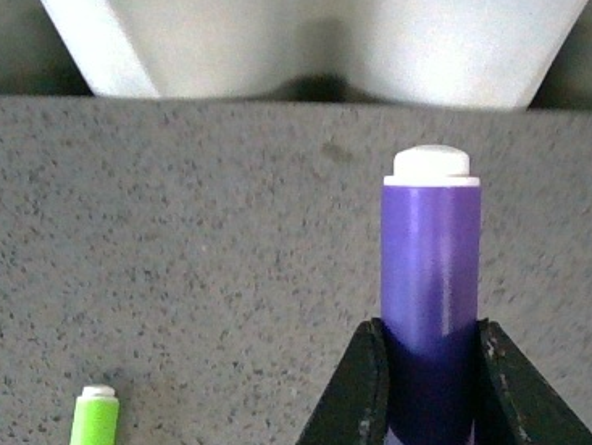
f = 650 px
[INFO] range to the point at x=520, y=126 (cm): 31
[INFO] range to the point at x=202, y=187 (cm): 30
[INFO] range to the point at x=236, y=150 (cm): 30
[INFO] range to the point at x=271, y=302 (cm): 28
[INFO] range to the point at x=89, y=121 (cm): 31
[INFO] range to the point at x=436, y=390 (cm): 9
